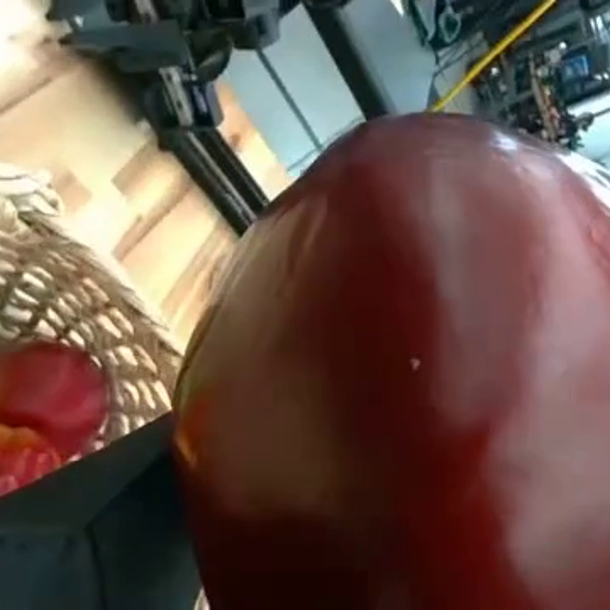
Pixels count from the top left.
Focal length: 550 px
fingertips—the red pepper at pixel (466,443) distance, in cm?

5.5 centimetres.

